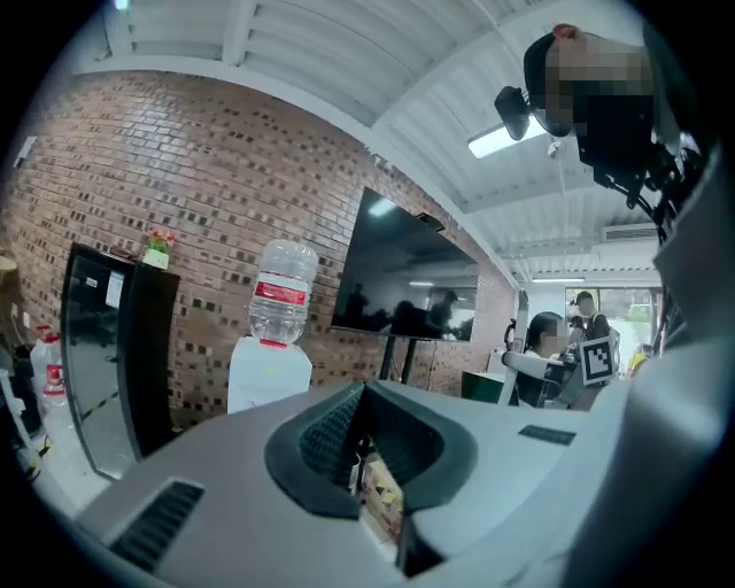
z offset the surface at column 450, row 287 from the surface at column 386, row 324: 0.3 meters
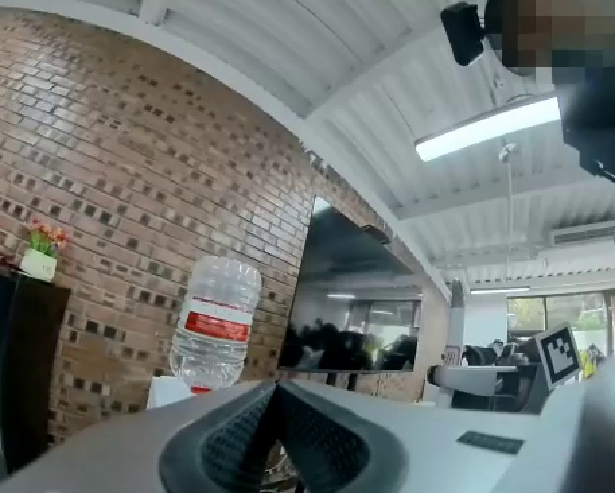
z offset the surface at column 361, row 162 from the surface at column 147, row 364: 1.7 meters
